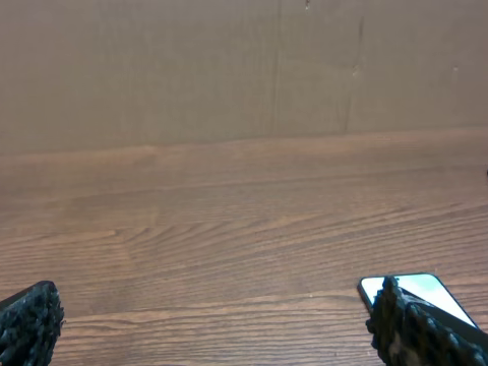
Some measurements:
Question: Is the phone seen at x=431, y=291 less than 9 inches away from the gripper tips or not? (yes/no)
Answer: No.

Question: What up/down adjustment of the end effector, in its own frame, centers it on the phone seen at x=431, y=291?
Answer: 5.6 inches down.

